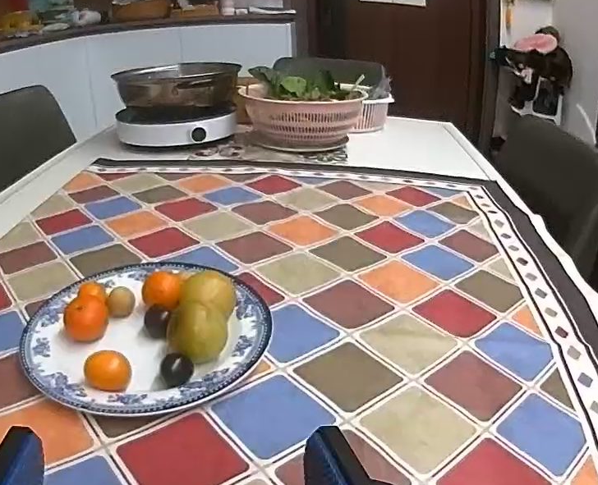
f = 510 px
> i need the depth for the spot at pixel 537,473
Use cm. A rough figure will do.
about 31 centimeters
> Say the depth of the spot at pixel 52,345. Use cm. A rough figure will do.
about 39 centimeters
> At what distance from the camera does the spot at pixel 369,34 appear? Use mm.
about 2356 millimeters
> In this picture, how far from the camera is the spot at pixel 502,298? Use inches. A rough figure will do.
about 20 inches
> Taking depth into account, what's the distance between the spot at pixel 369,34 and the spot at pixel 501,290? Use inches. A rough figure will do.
about 84 inches
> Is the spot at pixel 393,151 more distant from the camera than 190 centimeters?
no
